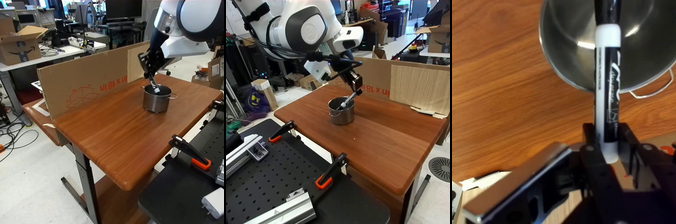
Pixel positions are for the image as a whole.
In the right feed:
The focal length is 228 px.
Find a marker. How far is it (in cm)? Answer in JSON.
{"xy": [607, 81], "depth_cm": 14.9}
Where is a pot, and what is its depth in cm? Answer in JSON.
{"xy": [649, 52], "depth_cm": 17.7}
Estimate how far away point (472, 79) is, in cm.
23.6
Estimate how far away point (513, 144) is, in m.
0.309
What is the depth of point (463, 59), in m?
0.220
